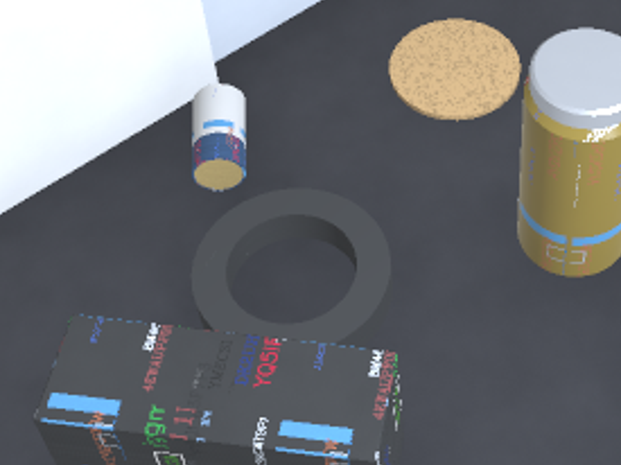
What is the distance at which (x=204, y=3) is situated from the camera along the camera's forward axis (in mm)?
883

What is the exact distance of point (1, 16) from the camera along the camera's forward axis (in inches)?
30.41

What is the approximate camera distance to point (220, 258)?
2.668ft

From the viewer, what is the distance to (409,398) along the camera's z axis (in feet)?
2.543

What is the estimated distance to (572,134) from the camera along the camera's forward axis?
2.300ft

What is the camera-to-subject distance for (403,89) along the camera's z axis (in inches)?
35.54
